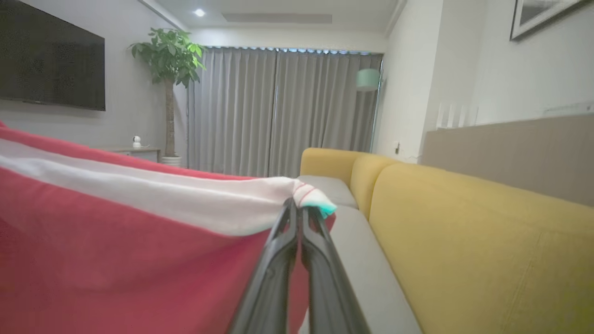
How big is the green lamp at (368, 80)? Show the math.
Real size ≈ 27.6 cm
Endpoints: (368, 68), (368, 91)
Size in pixels = 91 − 68 = 23 px
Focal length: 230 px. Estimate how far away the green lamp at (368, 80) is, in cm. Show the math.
Distance from the camera = focal length × real size / size in pixels = 230 × 27.6 / 23 = 276.0 cm
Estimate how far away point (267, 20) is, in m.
3.211
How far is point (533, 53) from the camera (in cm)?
99.9
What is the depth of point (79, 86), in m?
2.003
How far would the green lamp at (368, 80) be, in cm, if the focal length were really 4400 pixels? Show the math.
Distance from the camera = focal length × real size / size in pixels = 4400 × 27.6 / 23 = 5280.0 cm
